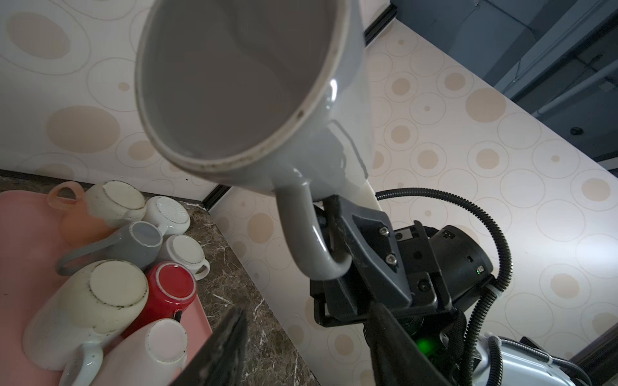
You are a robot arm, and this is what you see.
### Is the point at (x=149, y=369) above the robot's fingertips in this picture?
No.

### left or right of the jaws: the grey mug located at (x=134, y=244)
Left.

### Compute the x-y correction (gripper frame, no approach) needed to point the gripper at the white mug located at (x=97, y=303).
Left by 23.5 cm, down by 12.7 cm.

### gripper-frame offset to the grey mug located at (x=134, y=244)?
Left by 25.9 cm, down by 12.5 cm, forward by 20.3 cm.

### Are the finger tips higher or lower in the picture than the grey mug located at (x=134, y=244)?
Lower.

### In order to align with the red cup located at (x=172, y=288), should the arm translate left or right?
Left.

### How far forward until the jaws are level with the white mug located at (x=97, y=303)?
~10.8 cm.

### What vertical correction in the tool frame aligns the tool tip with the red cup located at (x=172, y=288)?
Down by 19.2 cm.

